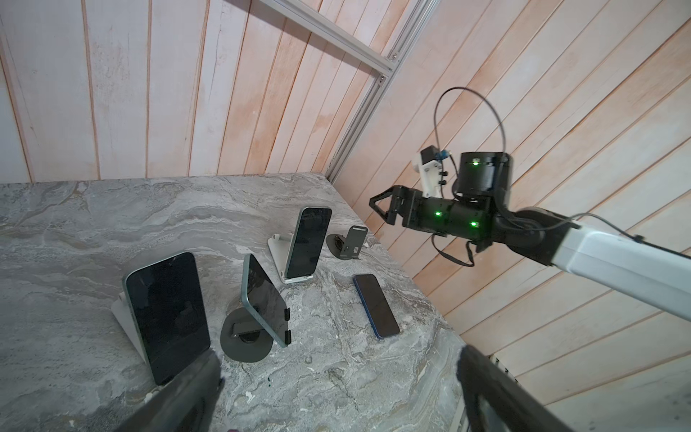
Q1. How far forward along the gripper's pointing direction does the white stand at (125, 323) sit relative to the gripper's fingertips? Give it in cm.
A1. 17.1 centimetres

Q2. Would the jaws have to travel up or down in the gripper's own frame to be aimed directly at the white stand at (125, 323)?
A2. down

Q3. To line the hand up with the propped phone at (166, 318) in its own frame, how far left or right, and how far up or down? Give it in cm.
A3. left 19.9 centimetres / down 13.2 centimetres

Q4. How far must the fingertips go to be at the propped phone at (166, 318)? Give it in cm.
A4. 28.0 centimetres

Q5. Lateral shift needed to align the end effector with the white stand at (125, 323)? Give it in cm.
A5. left 27.8 centimetres

